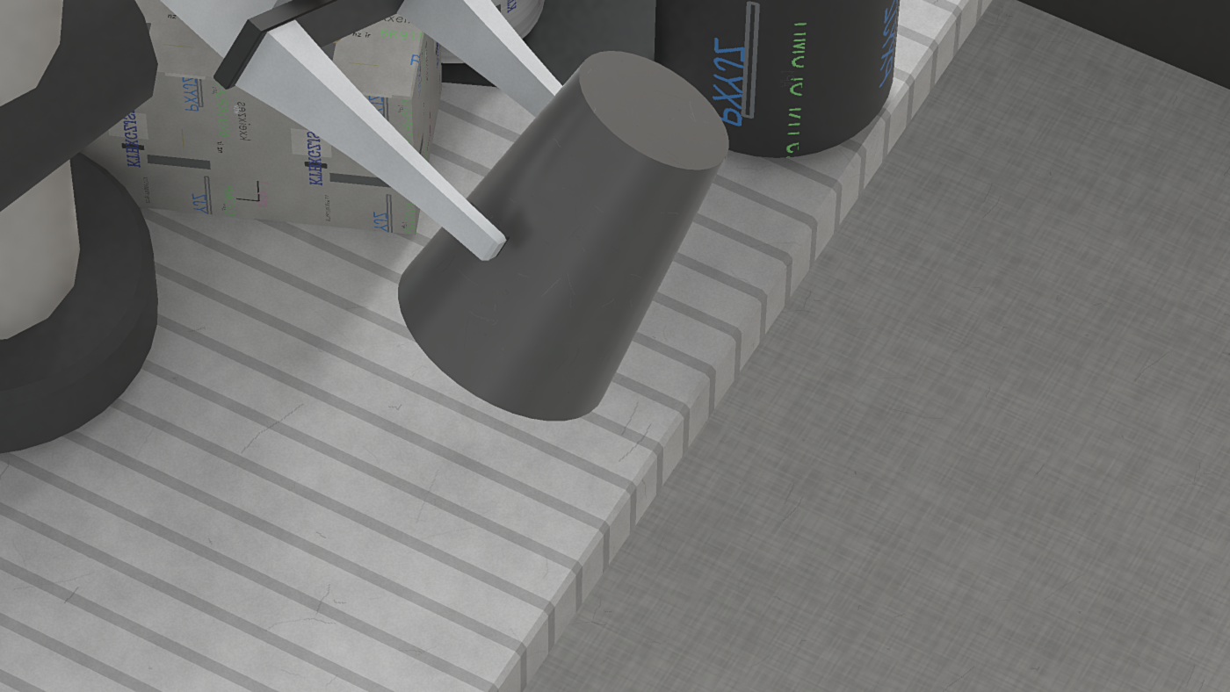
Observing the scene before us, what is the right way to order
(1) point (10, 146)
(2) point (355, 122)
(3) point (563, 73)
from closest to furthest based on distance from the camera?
(2) point (355, 122), (1) point (10, 146), (3) point (563, 73)

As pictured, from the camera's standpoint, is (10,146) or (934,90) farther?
(934,90)

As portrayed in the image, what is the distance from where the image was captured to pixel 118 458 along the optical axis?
1.829 metres

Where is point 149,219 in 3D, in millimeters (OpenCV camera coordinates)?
(-170, -46, 1894)

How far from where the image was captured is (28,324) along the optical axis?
181.8 centimetres

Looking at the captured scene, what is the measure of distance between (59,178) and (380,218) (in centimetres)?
14.9

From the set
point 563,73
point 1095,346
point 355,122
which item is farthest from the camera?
point 1095,346

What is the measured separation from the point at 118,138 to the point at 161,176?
24mm

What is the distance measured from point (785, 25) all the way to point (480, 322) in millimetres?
391

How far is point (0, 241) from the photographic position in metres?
1.774

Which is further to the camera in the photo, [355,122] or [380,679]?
[380,679]

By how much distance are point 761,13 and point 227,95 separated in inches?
7.56

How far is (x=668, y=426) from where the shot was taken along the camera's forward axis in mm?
1840

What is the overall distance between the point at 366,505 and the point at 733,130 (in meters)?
0.203

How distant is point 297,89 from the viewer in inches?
57.91

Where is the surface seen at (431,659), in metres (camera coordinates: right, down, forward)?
(-0.063, 0.108, 1.779)

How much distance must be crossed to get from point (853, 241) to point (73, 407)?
1.098 m

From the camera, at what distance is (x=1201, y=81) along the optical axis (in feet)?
9.645

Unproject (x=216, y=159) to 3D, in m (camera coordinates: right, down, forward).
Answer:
(-0.144, -0.067, 1.868)

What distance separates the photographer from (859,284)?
2849mm

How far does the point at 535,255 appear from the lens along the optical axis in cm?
146.9

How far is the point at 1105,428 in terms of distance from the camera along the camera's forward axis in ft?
9.161

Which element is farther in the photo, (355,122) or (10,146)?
(10,146)
